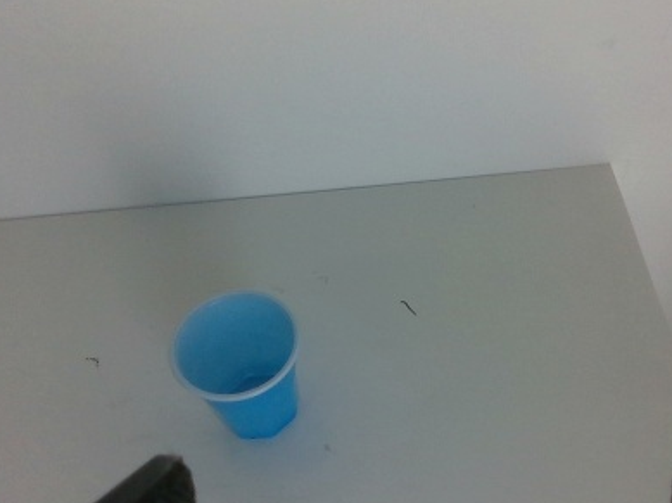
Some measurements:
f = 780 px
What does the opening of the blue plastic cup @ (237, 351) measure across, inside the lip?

Around 0.06 m

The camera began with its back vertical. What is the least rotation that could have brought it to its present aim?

Around 50 deg

